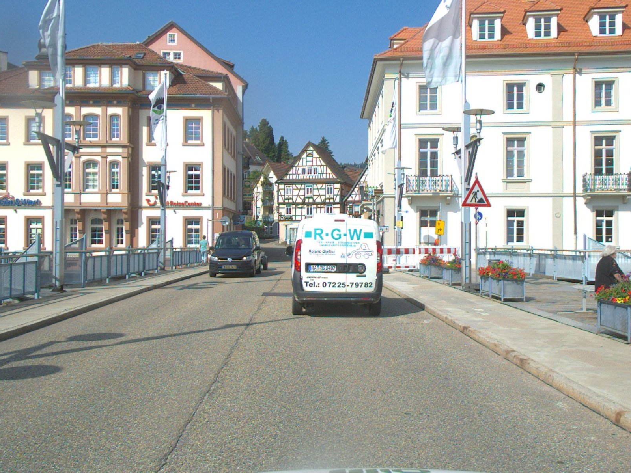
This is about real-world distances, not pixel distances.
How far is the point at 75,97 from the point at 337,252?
35.8 metres

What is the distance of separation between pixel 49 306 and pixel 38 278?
2.19m

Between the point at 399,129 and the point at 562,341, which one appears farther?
the point at 399,129

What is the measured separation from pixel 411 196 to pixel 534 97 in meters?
7.99

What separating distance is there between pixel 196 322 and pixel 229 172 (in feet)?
122

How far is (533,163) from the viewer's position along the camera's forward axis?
3259 cm

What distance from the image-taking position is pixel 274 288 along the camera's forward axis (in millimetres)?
18515

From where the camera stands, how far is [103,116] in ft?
140

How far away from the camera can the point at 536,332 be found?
9302mm

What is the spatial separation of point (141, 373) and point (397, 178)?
23.5m

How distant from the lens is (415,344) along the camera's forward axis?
8.94 meters

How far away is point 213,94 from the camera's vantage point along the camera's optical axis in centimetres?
4302

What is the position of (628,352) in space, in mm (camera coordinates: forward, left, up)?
(7613, -3826, -1346)

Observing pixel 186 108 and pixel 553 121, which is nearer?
pixel 553 121

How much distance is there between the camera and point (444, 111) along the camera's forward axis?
109 ft

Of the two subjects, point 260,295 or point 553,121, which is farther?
point 553,121

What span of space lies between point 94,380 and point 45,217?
40.2 metres

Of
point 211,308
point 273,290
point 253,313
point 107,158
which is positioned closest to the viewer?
point 253,313

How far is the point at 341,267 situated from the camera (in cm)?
1196

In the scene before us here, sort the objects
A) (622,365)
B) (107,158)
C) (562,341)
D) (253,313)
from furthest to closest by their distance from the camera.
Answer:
(107,158), (253,313), (562,341), (622,365)

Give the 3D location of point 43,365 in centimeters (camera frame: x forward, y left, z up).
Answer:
(761, 316, -144)

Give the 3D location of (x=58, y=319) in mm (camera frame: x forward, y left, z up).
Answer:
(11661, 4603, -1412)

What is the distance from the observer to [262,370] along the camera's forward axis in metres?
7.16
